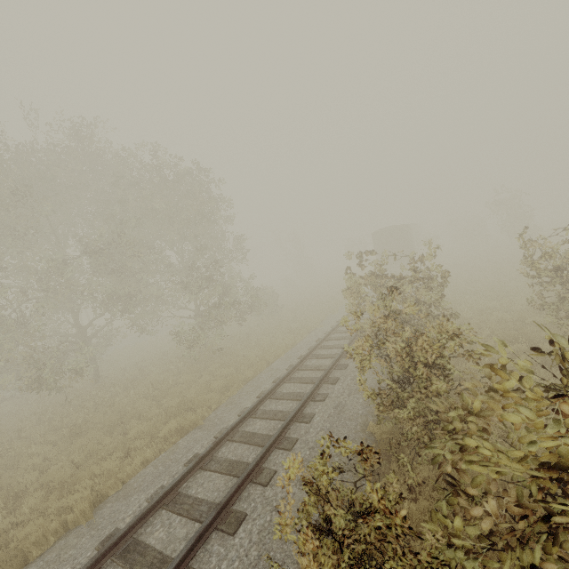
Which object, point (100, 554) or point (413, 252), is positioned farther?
point (413, 252)

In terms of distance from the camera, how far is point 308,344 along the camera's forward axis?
1422 centimetres

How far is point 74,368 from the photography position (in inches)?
558

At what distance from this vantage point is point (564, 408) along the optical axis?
228 cm

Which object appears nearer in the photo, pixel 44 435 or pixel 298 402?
pixel 298 402

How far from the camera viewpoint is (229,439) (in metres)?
7.55

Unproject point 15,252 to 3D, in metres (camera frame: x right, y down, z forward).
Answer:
(-13.06, -1.58, 13.82)

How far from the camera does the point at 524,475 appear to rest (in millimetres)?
5281

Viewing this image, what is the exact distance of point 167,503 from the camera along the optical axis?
19.1ft

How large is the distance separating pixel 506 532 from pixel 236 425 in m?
6.49

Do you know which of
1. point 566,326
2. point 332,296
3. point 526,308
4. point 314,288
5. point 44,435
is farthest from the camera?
point 314,288

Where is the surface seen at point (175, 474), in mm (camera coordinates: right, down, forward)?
(-2593, 4519, 6773)

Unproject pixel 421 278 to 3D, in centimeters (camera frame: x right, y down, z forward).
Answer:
(416, -18, 862)

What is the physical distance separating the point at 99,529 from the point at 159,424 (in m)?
4.08

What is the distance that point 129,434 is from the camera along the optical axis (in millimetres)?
10070

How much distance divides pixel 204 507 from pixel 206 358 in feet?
35.0

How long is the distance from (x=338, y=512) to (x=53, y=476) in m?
9.80

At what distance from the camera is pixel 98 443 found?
10.2 m

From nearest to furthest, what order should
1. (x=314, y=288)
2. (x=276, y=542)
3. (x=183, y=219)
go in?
1. (x=276, y=542)
2. (x=183, y=219)
3. (x=314, y=288)

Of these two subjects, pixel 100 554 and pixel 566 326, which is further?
pixel 566 326
